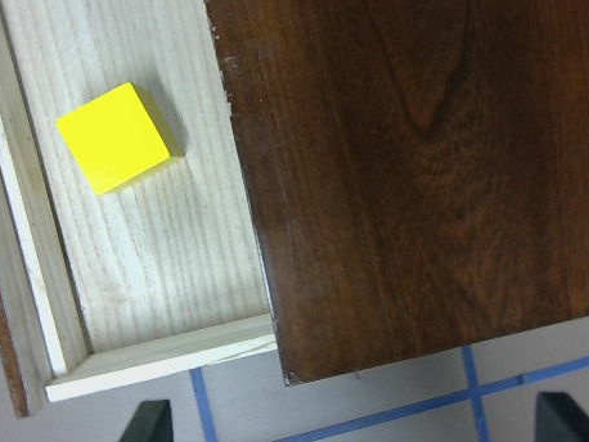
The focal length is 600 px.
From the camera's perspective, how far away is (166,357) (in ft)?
1.17

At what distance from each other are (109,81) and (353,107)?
6.76 inches

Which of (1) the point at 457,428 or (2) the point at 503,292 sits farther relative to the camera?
(1) the point at 457,428

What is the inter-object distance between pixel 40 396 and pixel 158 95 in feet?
0.64

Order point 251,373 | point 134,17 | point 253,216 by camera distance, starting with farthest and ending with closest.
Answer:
point 251,373
point 134,17
point 253,216

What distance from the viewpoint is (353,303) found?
0.32 m

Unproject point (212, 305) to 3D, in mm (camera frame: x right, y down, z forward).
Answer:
(-54, 56, 401)

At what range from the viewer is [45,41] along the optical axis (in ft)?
1.25

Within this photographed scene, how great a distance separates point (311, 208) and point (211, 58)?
5.51 inches

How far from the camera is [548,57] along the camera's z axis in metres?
0.32

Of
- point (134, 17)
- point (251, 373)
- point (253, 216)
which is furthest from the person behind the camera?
point (251, 373)

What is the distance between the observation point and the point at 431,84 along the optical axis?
31.1 cm

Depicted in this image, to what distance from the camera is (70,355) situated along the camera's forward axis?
1.224ft

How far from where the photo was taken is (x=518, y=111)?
0.32 metres

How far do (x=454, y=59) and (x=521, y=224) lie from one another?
0.10m

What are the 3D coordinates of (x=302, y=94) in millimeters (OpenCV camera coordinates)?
(4, -66, 306)

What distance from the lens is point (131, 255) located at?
397mm

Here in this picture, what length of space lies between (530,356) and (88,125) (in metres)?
0.44

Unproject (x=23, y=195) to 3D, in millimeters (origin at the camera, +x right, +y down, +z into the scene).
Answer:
(-161, -15, 356)

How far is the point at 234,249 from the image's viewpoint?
0.40 metres

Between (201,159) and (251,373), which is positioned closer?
(201,159)

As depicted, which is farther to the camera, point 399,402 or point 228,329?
point 399,402

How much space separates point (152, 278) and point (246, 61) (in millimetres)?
169
